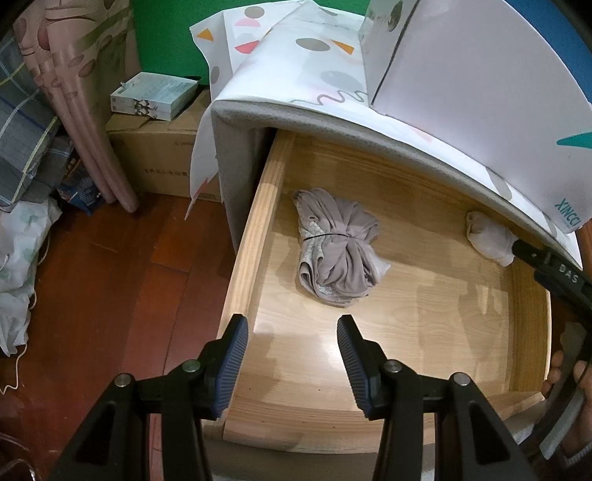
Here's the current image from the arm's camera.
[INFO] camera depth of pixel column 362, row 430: 4.6 inches.
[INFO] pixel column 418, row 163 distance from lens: 4.7 inches.
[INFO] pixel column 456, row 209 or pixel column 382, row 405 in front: Pixel column 382, row 405.
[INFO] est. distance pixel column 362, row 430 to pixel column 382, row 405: 3.9 inches.
